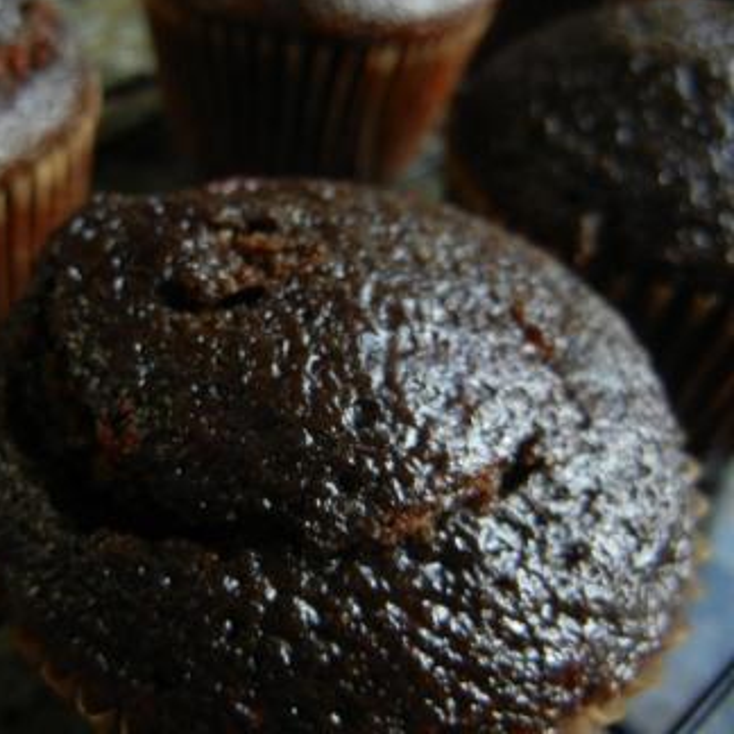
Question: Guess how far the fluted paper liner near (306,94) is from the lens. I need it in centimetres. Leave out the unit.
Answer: 34.3

